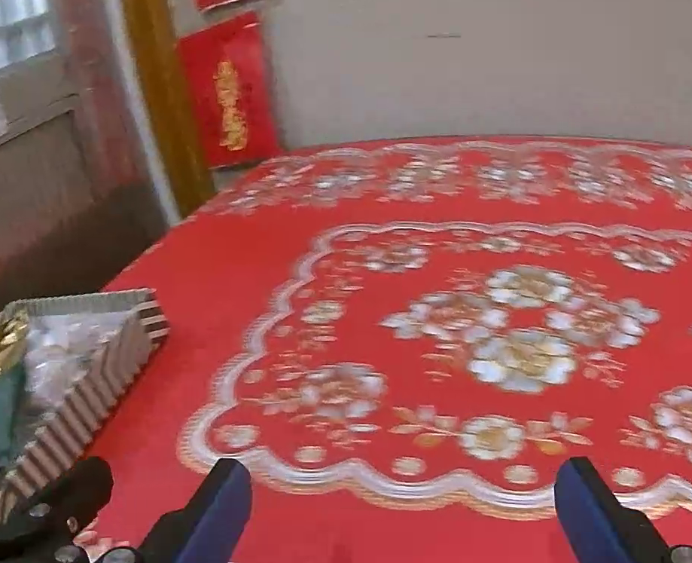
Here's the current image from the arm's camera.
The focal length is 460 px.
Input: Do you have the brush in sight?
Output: nope
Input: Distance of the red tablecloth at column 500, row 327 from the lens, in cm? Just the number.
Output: 27
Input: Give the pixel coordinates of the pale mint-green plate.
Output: can't see any pale mint-green plate
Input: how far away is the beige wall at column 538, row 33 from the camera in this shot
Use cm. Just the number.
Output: 55
